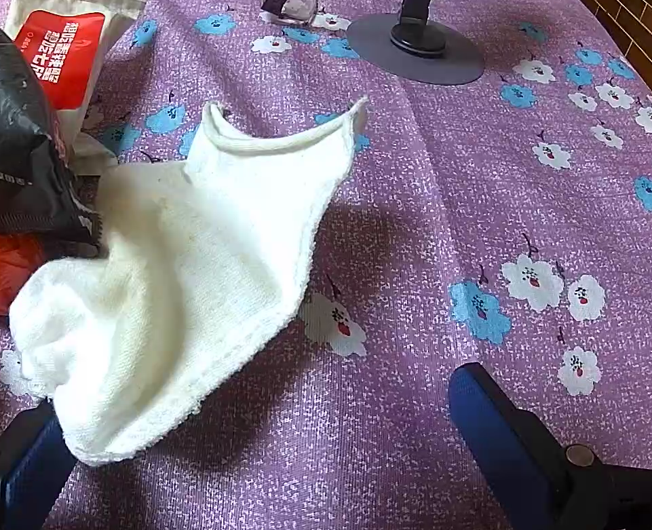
Report the depth value at the spot at (x=302, y=112).
(1) 1.9 cm
(2) 17.5 cm
(3) 8.3 cm
(4) 3.9 cm
(2) 17.5 cm
The spot at (x=302, y=112) to the spot at (x=7, y=465), how far?
(1) 16.8 cm
(2) 11.3 cm
(1) 16.8 cm
Which has more distance from the camera: the spot at (x=498, y=256) or the spot at (x=533, y=398)?
(1) the spot at (x=533, y=398)
(2) the spot at (x=498, y=256)
(2) the spot at (x=498, y=256)
What is the distance between the camera and the spot at (x=257, y=324)?
(1) 15.4 cm
(2) 25.3 cm
(3) 9.4 cm
(3) 9.4 cm
How distant is the spot at (x=167, y=145) from the spot at (x=533, y=398)?
(1) 30.6 cm
(2) 16.6 cm
(2) 16.6 cm
Depth of the spot at (x=7, y=465) from the viewer?
(1) 5.6 cm
(2) 8.6 cm
(3) 2.4 cm
(4) 3.7 cm
(1) 5.6 cm
